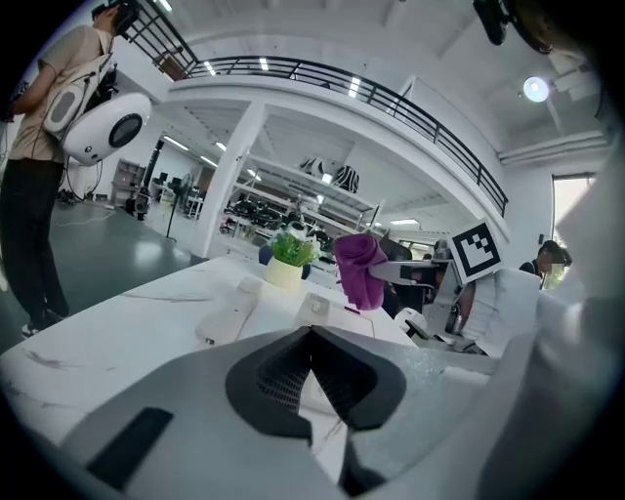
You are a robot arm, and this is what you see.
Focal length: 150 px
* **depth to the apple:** Not in the image
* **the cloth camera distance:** 0.2 metres
